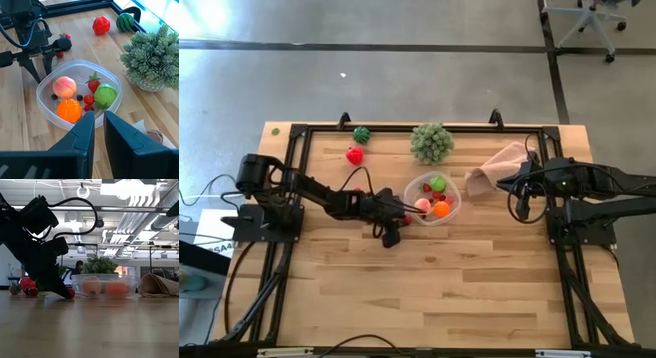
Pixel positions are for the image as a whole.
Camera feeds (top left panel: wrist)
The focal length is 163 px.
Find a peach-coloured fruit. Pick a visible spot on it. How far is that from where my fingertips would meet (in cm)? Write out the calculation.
Where the fingertips would meet: at (99, 117), depth ~ 10.9 cm
Peach-coloured fruit: at (65, 87), depth ~ 39.3 cm
Forward = object depth - fingertip depth = 39.3 - 10.9 = 28.4 cm
Right of the fingertips ~ -5.6 cm
Down from the fingertips ~ -2.6 cm
Distance = sqrt(forward**2 + right**2 + down**2) = sqrt(28.4**2 + (-5.6)**2 + (-2.6)**2) = 29.1 cm
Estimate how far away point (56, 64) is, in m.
0.514
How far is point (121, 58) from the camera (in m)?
0.394
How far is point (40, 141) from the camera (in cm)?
34.2
